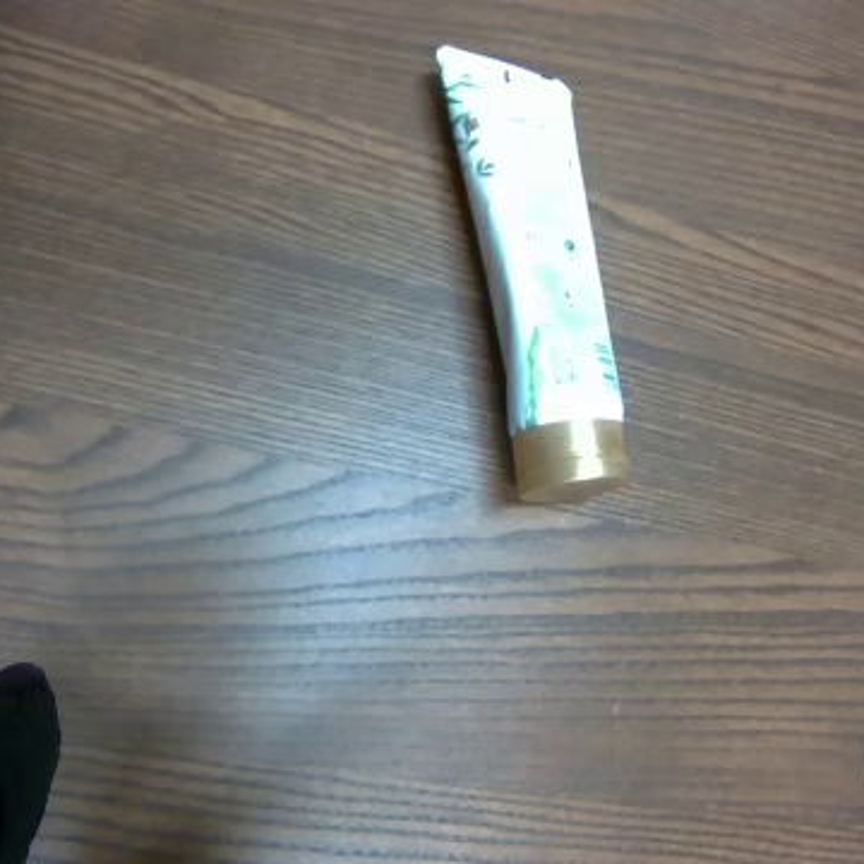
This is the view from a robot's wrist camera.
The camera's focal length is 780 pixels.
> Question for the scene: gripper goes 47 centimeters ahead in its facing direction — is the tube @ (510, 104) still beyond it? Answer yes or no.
No.
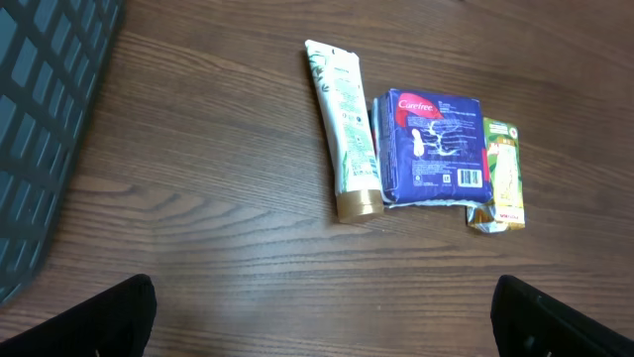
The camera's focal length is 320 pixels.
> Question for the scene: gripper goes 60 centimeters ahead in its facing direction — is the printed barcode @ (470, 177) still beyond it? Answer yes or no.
No.
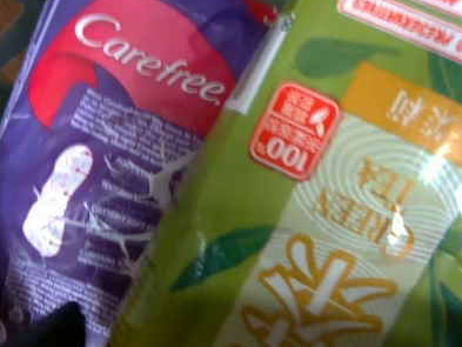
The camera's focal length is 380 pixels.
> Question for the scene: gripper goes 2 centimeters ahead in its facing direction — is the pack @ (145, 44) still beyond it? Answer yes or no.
Yes.
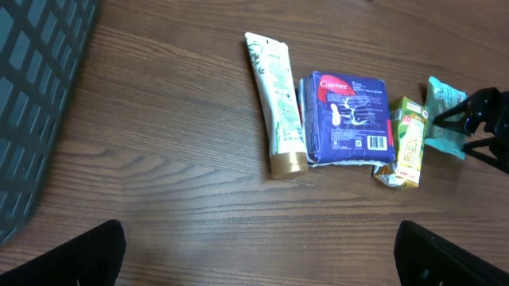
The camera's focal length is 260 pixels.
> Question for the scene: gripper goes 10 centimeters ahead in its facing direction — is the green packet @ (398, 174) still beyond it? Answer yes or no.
Yes.
